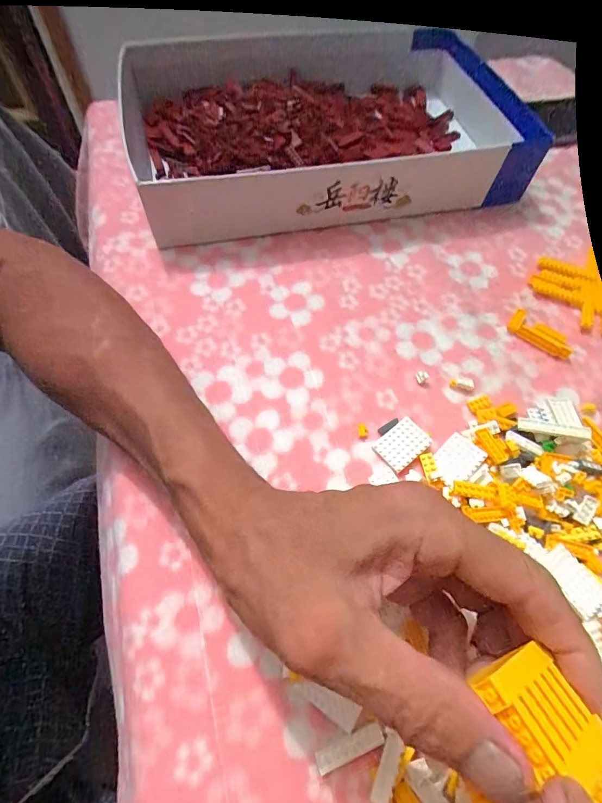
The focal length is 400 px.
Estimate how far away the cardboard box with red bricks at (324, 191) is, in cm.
39.3
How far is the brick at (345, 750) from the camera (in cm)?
18.5
